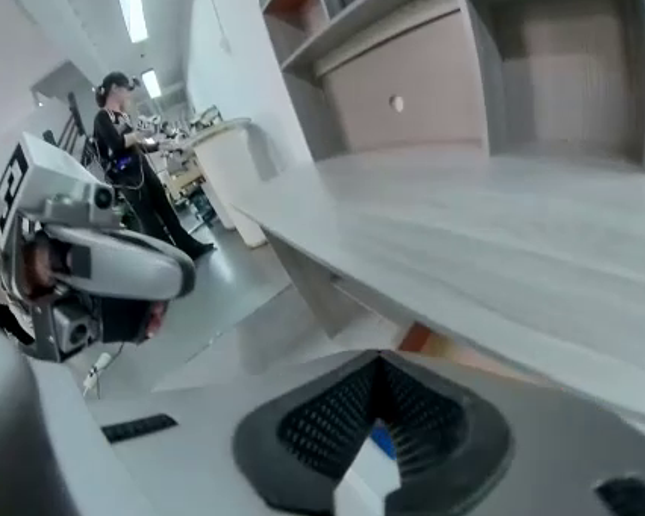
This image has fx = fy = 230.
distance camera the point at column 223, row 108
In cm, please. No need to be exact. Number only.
163

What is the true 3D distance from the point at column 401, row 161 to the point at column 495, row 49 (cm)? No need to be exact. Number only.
24

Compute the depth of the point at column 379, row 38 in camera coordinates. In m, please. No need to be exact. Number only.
0.35

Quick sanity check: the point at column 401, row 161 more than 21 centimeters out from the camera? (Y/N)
Y

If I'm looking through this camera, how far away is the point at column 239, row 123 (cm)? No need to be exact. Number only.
111

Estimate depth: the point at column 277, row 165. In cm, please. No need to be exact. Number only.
143

